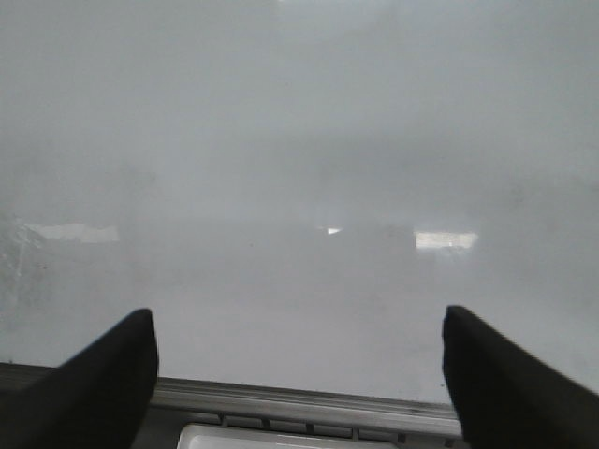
The spot at pixel (x=298, y=394) and the spot at pixel (x=542, y=223): distance in centimeters? Answer in a sentence.

The estimated distance from the spot at pixel (x=542, y=223) to the spot at pixel (x=298, y=394) is 18.0 centimetres.

Which would the camera see as farther away: the spot at pixel (x=21, y=360) or the spot at pixel (x=518, y=154)? Answer in a sentence.

Between the spot at pixel (x=21, y=360) and the spot at pixel (x=518, y=154), the more distant from the lens is the spot at pixel (x=21, y=360).

What distance separates the spot at pixel (x=461, y=344) from the camera in centimeters? Answer in a sentence.

By my estimate, the spot at pixel (x=461, y=344) is 9.3 centimetres from the camera.

Please determine how far apart the spot at pixel (x=21, y=360) and the spot at pixel (x=461, y=344) are. [centimeters] Answer in a sentence.

The distance of the spot at pixel (x=21, y=360) from the spot at pixel (x=461, y=344) is about 33.3 centimetres.

From this vantage point, how far off is the spot at pixel (x=429, y=147) in centimeters? Answer in a sentence.

From where the picture was taken, the spot at pixel (x=429, y=147) is about 27.2 centimetres away.

